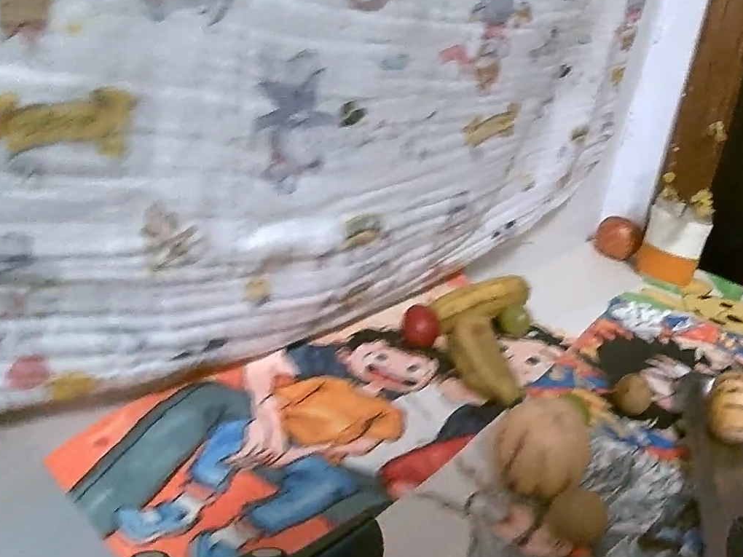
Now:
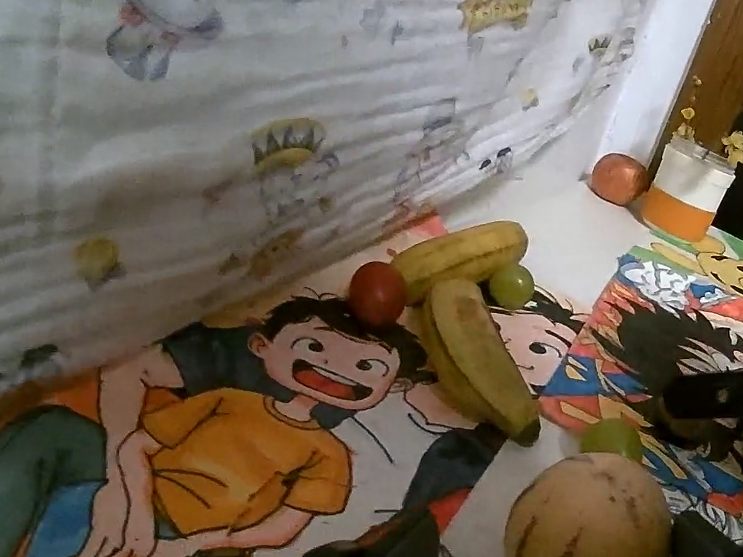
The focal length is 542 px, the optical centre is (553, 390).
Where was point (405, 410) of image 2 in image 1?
[439, 393]
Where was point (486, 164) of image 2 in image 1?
[496, 234]
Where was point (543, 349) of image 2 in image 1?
[536, 361]
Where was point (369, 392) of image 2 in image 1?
[416, 382]
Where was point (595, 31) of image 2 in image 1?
[574, 123]
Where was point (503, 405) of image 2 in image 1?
[498, 386]
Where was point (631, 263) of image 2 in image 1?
[617, 304]
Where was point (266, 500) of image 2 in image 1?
[353, 431]
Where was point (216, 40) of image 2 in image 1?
[321, 170]
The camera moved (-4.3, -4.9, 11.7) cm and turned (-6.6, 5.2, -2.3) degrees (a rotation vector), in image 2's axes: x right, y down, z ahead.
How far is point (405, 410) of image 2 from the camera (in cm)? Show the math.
In image 1: (439, 393)
Lens distortion: small
Without the rotation = (439, 393) rotated by (6.6, -5.2, 2.3) degrees = (387, 324)
Parallax in y = 324 - 410 = -86 px
Pixels from centre = 324 - 390 = -66 px
Depth = (focal length * move down - pixels from centre * move ahead) / parallax = (542 * (-4.9) - (-66) * 11.7) / (-86) = (-2655.8 - (-772.2)) / (-86) = -1883.6 / (-86) = 21.9 cm
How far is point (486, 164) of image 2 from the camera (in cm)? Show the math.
In image 1: (496, 234)
Lens distortion: too large to triangulate
Depth by eye: about 33.6 cm
